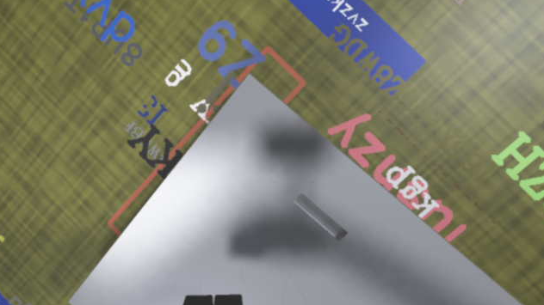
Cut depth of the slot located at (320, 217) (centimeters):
0.5
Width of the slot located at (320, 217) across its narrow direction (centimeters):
0.5
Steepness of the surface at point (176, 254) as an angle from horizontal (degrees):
0
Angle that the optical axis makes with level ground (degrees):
86
